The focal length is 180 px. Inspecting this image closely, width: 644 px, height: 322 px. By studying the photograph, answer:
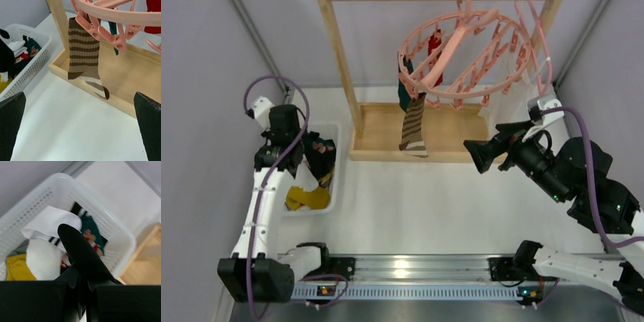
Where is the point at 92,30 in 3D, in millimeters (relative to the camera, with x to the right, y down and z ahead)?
(20, -86, 299)

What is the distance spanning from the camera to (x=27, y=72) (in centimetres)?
65.8

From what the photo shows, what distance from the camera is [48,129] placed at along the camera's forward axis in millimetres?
594

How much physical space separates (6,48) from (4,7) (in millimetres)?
390

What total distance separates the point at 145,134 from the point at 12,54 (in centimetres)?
53.4

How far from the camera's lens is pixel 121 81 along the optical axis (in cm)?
63.6

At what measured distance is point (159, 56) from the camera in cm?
60.6

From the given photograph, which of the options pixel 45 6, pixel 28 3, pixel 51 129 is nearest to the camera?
pixel 51 129

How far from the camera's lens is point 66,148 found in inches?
21.55

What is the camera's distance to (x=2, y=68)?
0.57 metres

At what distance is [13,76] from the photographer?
685 millimetres

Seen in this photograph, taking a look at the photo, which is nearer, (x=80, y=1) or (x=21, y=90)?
(x=80, y=1)

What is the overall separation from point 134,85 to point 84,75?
0.776 ft

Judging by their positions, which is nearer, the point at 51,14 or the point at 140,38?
the point at 140,38

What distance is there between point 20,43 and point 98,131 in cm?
48.9

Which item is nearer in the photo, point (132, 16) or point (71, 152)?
point (132, 16)

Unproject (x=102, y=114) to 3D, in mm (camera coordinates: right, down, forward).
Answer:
(71, 110, 586)

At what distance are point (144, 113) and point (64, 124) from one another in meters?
0.49

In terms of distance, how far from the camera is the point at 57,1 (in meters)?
0.54

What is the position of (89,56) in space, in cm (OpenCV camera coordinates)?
(2.1, -5.7, 41.6)

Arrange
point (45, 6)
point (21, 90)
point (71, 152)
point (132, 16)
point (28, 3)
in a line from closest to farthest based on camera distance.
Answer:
point (132, 16), point (71, 152), point (21, 90), point (28, 3), point (45, 6)

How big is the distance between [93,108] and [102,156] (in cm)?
15.1

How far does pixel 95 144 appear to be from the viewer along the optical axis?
0.54 meters
